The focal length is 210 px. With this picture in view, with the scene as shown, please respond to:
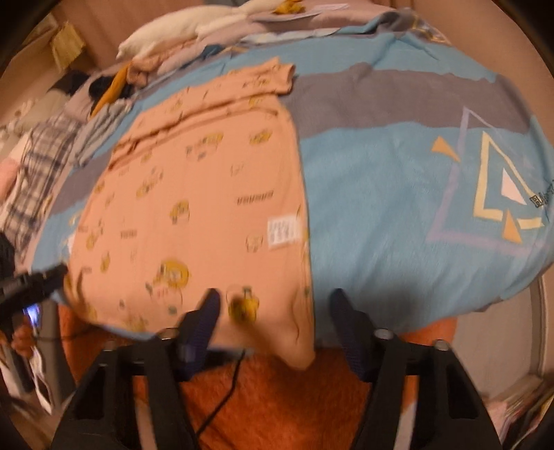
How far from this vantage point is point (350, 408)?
0.125m

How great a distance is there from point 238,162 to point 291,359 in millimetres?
173

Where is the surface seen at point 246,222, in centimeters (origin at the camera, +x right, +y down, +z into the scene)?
(-2.3, -1.2, 16.0)

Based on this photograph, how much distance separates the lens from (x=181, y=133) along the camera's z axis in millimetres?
257

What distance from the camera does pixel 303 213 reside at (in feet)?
0.482

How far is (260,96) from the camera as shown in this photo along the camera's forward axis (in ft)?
0.800

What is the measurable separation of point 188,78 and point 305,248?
0.539 metres

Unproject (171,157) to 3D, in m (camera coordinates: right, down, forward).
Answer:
(-0.133, -0.102, 0.233)

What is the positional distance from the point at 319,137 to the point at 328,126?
20 mm

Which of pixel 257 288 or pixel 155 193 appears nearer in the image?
pixel 257 288

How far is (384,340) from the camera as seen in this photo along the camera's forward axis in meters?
0.069

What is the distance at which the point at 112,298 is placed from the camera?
6.75 inches

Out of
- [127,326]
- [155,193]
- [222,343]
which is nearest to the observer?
[222,343]

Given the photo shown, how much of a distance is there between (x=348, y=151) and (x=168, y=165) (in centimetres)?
20.3

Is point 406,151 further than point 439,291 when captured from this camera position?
Yes

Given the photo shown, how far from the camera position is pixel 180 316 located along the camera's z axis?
146mm

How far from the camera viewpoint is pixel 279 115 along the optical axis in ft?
0.689
